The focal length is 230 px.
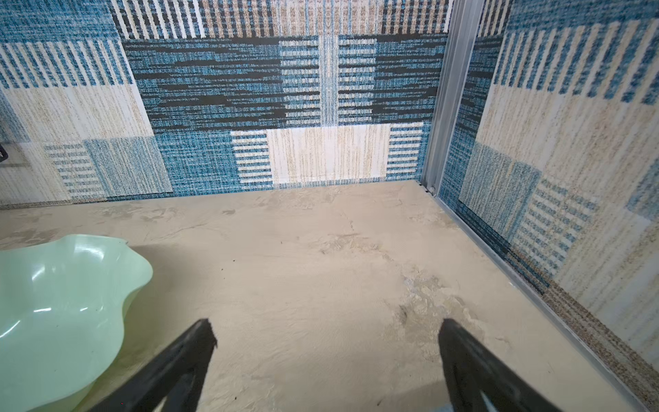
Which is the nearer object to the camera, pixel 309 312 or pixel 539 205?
pixel 309 312

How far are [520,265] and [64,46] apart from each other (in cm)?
77.6

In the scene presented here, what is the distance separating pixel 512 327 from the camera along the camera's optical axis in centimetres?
23.0

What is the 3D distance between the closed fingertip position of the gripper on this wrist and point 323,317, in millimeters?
159

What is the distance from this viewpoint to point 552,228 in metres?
0.291

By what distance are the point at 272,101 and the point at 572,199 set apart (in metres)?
0.459

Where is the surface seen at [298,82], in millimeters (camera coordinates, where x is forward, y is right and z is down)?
(430, -51, -210)

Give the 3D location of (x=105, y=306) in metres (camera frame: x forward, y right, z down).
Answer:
(0.237, -0.226, 0.099)

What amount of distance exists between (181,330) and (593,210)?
0.445 metres

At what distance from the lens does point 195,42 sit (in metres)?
0.387

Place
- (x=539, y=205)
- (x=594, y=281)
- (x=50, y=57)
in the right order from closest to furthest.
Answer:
(x=594, y=281), (x=539, y=205), (x=50, y=57)

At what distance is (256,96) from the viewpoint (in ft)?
1.426

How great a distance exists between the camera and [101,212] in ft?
1.368

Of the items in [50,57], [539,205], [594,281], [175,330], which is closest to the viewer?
[175,330]

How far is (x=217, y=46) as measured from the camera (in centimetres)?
39.3

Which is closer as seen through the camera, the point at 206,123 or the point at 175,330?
the point at 175,330

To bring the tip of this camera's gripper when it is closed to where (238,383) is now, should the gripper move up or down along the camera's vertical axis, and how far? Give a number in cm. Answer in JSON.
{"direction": "down", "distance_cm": 9.0}

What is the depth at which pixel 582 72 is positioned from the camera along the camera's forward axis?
0.247 m

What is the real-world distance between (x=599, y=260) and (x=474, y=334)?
162mm

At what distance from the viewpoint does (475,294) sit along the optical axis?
0.262 meters

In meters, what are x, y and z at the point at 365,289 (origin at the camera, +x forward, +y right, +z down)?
(0.270, 0.046, 0.094)

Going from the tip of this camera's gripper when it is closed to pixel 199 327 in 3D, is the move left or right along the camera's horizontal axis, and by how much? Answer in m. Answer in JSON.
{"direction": "left", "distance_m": 0.047}

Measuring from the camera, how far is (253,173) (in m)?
0.502

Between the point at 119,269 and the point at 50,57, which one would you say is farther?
the point at 50,57

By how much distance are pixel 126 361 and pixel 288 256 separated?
0.181 meters

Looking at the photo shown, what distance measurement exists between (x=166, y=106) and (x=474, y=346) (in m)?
0.532

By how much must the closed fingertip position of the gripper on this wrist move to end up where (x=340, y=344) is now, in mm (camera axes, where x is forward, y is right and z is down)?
(123, 14, 74)
